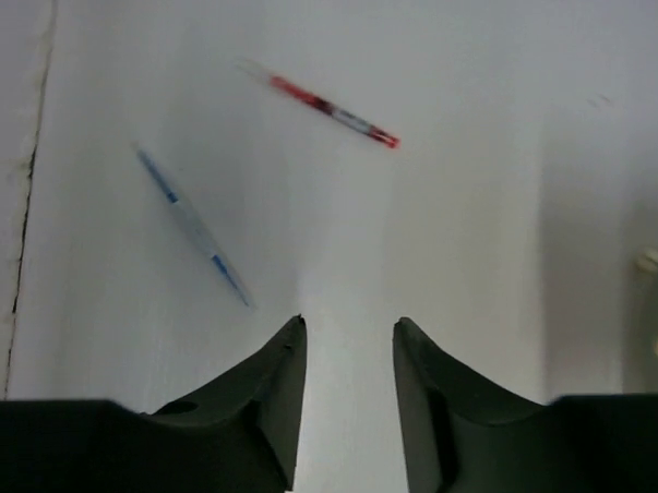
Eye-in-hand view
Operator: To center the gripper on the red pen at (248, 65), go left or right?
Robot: left
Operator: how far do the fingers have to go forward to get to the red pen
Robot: 26.0cm
